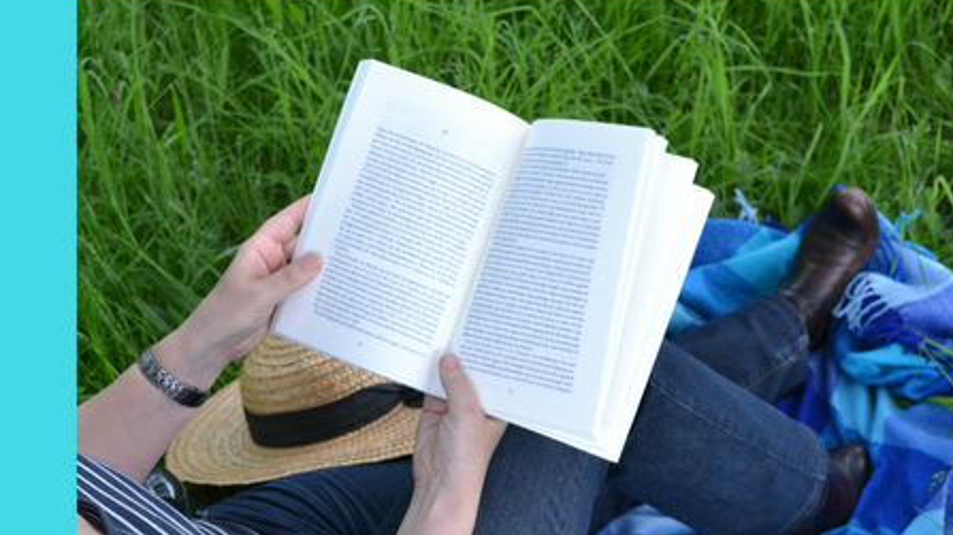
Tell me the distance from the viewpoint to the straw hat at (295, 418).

990 millimeters.

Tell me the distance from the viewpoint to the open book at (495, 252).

816 millimeters.

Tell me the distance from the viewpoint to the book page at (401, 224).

815 millimeters.

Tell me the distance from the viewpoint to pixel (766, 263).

1219 millimeters.

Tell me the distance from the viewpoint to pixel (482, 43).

1289 millimeters.

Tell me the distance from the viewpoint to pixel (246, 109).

1370 millimeters.

